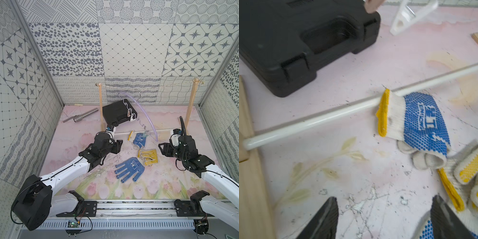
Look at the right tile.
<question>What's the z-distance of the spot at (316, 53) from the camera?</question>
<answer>27.3 cm</answer>
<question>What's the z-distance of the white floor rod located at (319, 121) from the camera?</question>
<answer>24.2 cm</answer>
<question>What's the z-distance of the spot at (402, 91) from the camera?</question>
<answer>28.1 cm</answer>
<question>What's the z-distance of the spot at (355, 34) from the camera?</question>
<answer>28.9 cm</answer>
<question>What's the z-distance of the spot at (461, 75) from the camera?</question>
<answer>33.4 cm</answer>
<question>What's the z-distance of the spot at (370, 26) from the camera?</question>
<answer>29.5 cm</answer>
